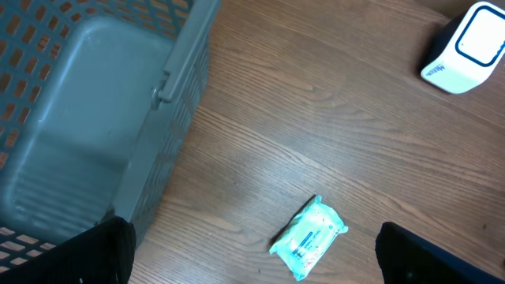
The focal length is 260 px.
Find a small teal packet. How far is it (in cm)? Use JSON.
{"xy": [316, 226], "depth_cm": 42.5}
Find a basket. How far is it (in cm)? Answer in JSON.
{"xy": [104, 58], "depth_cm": 44.0}
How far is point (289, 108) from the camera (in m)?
0.464
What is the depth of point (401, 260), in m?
0.081
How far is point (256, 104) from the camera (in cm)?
46.0
